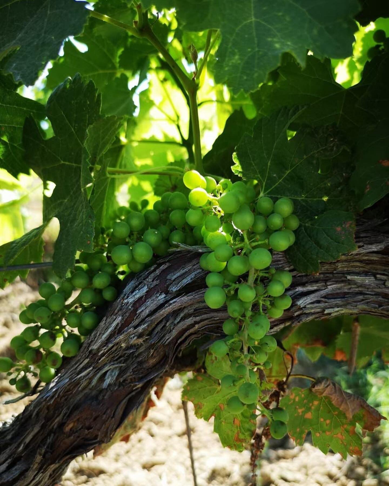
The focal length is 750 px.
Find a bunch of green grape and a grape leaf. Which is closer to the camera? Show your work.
Bunch of green grape: at (244, 279), depth ~ 47.1 cm
Grape leaf: at (65, 166), depth ~ 52.2 cm
Comparison: 47.1 < 52.2
Closer: bunch of green grape
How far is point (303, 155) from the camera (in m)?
0.477
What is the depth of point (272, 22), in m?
0.412
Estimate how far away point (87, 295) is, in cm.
52.0
